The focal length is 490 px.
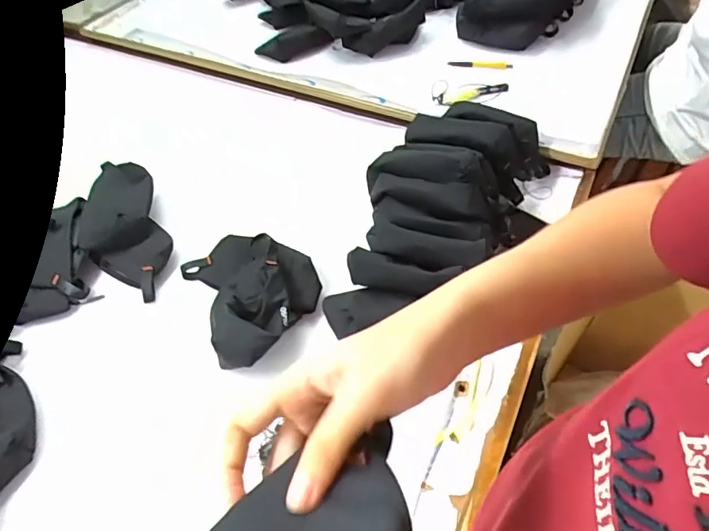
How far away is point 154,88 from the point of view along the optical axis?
116.5cm

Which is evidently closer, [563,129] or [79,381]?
[79,381]

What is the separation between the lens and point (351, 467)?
8.81 inches

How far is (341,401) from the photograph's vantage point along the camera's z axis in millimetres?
229

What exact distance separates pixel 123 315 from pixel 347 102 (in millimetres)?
568

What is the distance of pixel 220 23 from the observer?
1162 mm

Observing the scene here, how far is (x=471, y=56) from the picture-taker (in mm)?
989

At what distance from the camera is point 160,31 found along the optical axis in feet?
3.665

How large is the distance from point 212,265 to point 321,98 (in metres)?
0.453

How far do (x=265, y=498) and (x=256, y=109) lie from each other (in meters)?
0.993

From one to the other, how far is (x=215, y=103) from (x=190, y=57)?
110mm

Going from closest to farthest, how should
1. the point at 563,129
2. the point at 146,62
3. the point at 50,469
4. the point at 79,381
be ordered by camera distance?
the point at 50,469, the point at 79,381, the point at 146,62, the point at 563,129

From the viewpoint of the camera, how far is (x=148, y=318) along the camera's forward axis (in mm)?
708

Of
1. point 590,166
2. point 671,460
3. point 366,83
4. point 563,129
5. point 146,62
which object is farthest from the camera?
point 563,129

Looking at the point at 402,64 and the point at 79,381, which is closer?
the point at 79,381

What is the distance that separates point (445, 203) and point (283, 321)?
0.898ft

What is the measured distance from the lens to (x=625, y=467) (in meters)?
0.205

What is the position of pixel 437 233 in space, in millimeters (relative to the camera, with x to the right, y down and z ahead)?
(113, -44, 662)

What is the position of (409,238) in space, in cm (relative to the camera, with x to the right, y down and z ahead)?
(7.5, -3.7, 66.3)

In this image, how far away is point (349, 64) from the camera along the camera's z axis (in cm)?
99.4

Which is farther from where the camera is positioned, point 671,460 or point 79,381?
point 79,381

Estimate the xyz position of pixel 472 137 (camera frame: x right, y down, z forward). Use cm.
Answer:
(17.8, -19.2, 73.5)

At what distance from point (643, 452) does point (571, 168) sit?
0.723 meters
